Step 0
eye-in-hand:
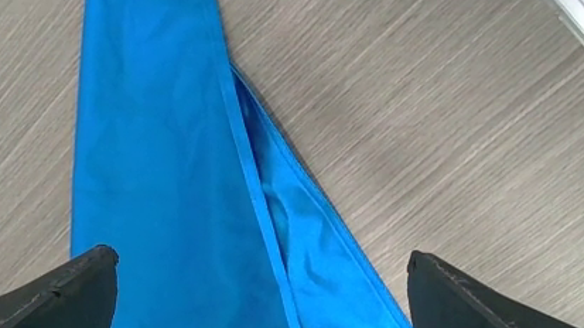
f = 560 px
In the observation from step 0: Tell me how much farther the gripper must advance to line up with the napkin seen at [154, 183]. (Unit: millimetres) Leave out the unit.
171
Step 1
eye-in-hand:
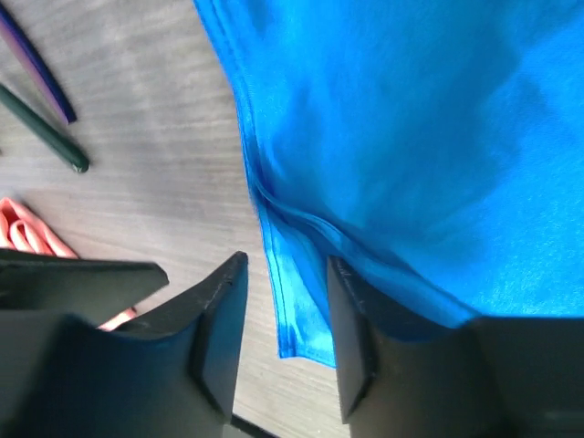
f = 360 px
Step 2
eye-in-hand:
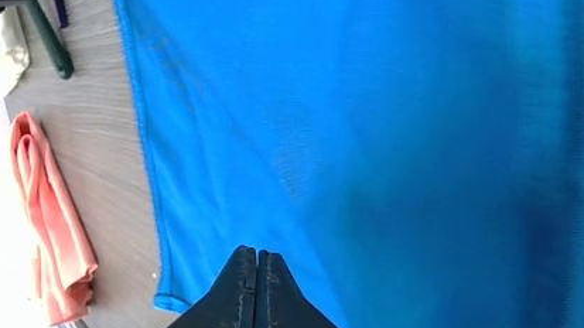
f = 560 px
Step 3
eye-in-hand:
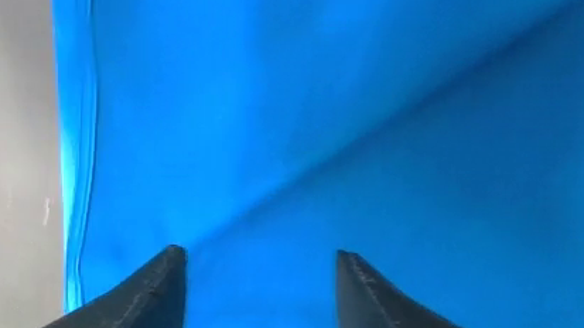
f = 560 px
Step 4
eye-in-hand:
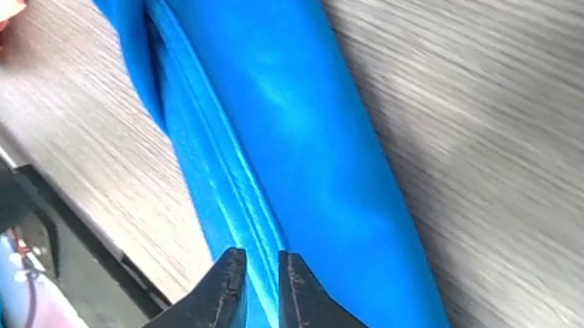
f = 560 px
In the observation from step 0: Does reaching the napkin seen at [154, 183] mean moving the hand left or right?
left
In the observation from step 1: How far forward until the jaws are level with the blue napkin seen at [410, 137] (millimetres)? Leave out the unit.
20
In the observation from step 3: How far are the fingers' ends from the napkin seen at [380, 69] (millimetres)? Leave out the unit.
67
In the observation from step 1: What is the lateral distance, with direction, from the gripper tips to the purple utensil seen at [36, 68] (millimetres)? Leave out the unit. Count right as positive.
-155
